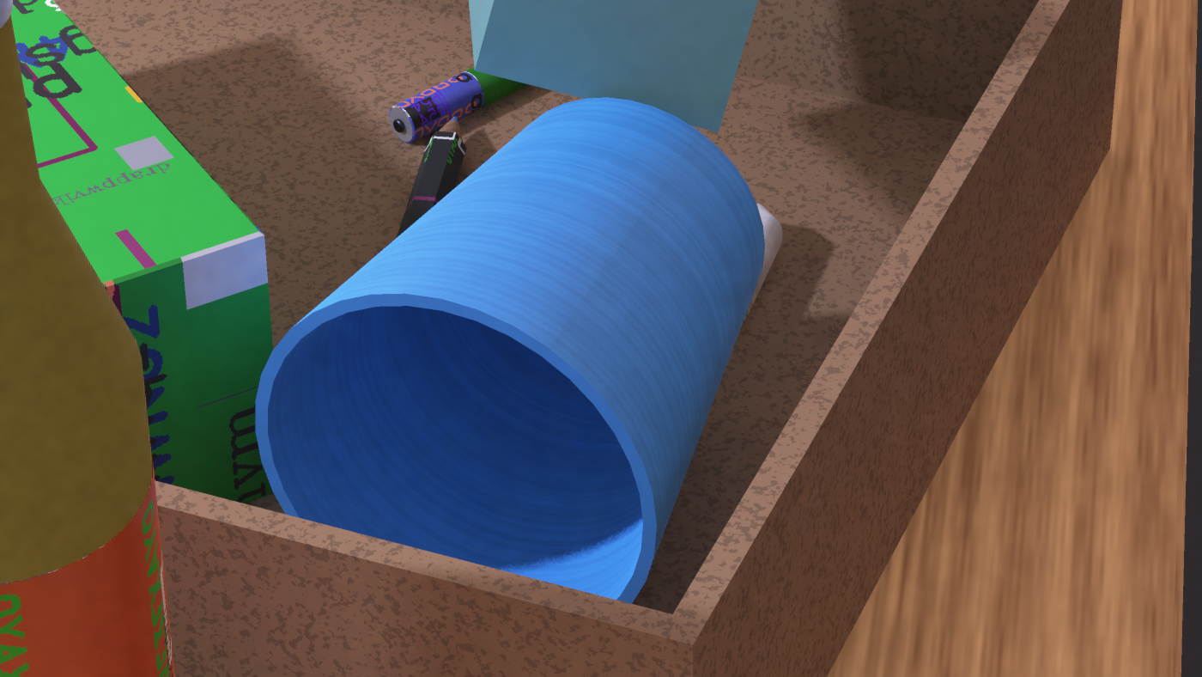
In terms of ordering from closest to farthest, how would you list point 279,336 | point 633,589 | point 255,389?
point 633,589
point 255,389
point 279,336

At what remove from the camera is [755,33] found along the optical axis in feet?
3.217

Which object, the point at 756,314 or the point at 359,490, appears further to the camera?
the point at 756,314

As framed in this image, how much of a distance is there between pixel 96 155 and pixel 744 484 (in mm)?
164

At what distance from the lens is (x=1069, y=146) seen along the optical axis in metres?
0.918

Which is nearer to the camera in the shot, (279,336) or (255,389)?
(255,389)

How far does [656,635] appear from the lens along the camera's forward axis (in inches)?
27.62

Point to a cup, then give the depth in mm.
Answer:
(480, 414), 847 mm

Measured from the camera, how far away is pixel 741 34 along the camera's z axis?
840mm

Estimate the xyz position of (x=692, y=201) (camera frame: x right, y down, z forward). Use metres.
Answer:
(0.020, -0.030, 0.816)

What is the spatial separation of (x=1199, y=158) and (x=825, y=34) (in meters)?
1.510

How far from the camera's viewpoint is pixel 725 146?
963 millimetres

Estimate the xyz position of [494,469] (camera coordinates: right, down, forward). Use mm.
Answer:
(-24, 29, 839)

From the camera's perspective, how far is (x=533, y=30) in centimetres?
83.7

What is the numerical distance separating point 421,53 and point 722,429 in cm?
18.1

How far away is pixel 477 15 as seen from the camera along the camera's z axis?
0.865m

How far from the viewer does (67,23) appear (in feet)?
2.881

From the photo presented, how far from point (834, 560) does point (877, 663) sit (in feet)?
0.107
